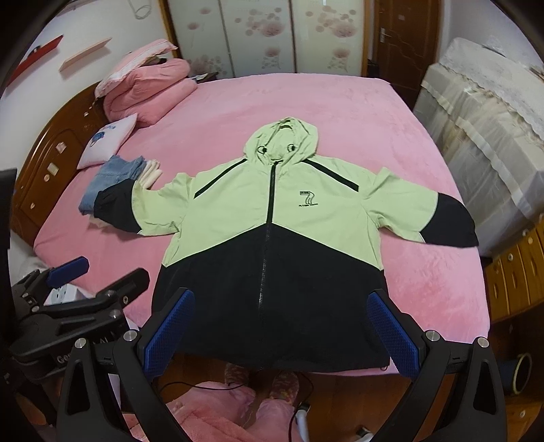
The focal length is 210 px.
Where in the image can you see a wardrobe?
(272, 34)

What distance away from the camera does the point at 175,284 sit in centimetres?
60.3

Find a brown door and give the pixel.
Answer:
(404, 41)
